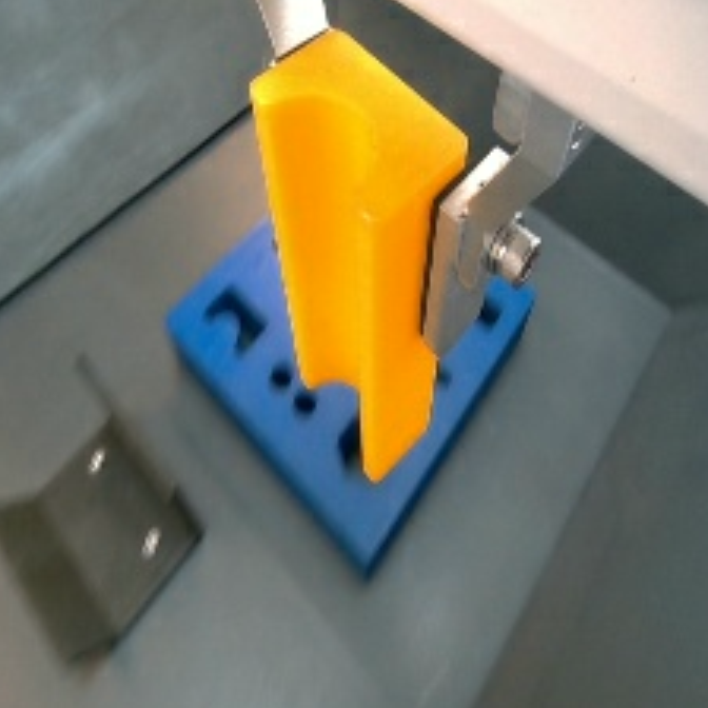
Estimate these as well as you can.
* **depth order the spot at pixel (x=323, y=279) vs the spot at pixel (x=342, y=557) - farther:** the spot at pixel (x=342, y=557)
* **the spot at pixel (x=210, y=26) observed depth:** 58 cm
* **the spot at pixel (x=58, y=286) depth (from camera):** 49 cm
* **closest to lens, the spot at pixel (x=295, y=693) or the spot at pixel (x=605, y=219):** the spot at pixel (x=295, y=693)
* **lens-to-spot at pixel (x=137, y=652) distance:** 35 cm
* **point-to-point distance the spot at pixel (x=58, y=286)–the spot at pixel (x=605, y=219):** 55 cm
